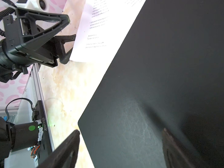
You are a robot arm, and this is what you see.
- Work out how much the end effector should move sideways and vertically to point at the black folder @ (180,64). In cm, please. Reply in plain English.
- The gripper is lined up with the black folder @ (180,64) once it moves 6.9 cm to the right and 4.7 cm up.
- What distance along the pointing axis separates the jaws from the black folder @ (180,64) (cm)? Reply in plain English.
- The axial distance from the jaws to the black folder @ (180,64) is 4.6 cm.
